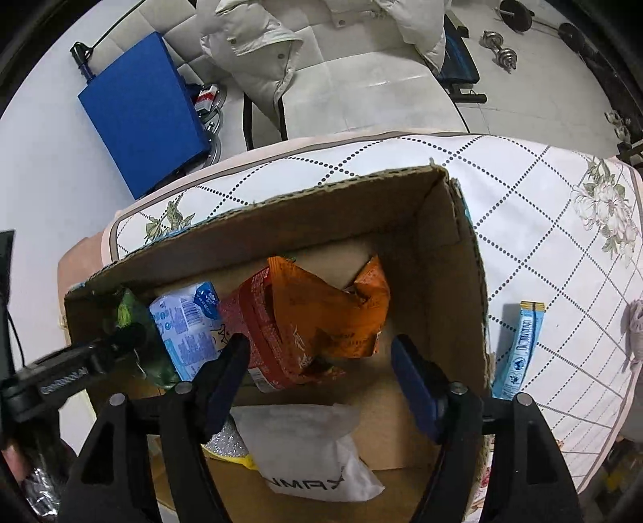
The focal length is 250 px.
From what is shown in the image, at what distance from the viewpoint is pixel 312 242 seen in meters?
0.177

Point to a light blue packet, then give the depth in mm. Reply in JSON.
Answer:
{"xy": [519, 346], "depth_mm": 150}

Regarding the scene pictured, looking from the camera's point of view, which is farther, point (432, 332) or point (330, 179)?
point (330, 179)

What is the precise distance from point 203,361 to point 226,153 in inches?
20.87

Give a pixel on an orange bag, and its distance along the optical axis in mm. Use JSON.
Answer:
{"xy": [334, 310], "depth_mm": 139}

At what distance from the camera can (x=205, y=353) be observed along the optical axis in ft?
0.592

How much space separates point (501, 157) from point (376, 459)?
1.019 ft

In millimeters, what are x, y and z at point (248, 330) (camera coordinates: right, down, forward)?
(-53, 42, 170)

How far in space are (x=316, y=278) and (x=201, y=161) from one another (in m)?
0.582

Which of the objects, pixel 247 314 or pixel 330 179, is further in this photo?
pixel 330 179

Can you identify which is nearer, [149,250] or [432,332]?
[149,250]

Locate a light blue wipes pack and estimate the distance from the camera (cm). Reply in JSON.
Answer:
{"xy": [189, 322], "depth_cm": 18.3}

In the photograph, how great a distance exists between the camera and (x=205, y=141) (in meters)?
0.511

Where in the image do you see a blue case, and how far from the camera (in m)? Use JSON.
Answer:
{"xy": [149, 109], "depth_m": 0.408}

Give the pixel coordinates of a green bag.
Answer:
(137, 322)

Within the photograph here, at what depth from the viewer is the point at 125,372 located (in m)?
0.185

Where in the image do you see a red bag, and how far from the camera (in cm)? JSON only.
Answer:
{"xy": [257, 330], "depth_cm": 16.6}

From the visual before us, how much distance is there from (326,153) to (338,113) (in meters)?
0.390

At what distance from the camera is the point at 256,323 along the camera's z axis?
0.166m

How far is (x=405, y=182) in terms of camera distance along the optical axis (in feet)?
0.283

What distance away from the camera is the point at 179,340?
17.9cm

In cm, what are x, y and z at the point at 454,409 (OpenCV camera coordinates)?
(4.3, 4.5, 6.3)

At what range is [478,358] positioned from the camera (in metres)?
0.085
